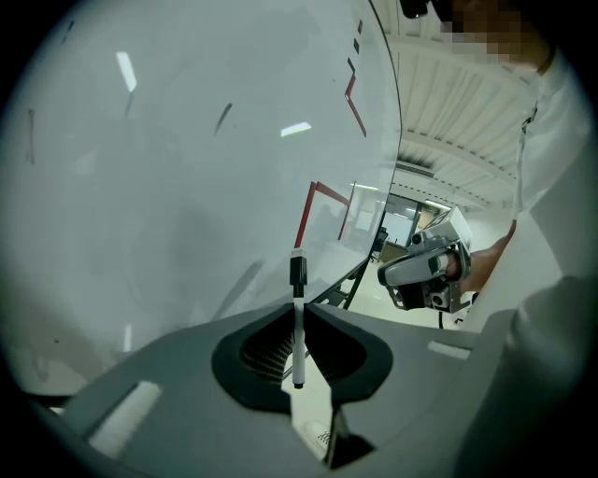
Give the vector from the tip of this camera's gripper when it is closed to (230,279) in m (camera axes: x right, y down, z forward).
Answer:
(-0.067, -0.016, -0.001)

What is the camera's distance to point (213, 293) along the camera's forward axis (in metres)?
0.10

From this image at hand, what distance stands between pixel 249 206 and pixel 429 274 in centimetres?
21.9

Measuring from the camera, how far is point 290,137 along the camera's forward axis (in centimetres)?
10.7

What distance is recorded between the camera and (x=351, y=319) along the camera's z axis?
0.07 metres

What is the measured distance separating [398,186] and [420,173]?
1163mm

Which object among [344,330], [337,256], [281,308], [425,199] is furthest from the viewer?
[425,199]

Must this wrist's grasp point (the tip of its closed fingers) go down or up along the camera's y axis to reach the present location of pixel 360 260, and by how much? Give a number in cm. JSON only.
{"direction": "down", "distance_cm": 6.8}

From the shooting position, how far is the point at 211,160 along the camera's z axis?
0.228 feet

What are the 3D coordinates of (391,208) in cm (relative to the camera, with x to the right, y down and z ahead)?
(295.1, -87.2, 408.6)

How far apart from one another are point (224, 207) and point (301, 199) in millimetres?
82

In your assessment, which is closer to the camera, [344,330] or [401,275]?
[344,330]

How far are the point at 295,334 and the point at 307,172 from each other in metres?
0.16

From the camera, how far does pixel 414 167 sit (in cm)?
250.9

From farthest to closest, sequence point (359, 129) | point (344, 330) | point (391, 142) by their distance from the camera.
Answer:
point (391, 142)
point (359, 129)
point (344, 330)

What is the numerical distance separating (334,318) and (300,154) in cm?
13.9

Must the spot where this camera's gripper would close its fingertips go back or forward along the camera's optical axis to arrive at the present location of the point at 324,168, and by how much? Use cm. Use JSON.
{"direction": "forward", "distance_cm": 5.3}

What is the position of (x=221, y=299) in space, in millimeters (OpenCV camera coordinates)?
(-69, 56, 107)

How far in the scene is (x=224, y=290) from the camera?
108 millimetres

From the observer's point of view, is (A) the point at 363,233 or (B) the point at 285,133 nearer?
(B) the point at 285,133

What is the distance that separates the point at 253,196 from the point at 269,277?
0.296 feet

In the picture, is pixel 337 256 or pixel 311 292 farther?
pixel 337 256

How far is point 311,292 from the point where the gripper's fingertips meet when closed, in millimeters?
171

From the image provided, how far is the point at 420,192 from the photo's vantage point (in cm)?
338.5

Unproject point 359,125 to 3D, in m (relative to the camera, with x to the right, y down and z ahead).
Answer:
(0.103, -0.192, 0.198)

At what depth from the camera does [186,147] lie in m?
0.06

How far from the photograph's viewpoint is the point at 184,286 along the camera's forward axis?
78 mm
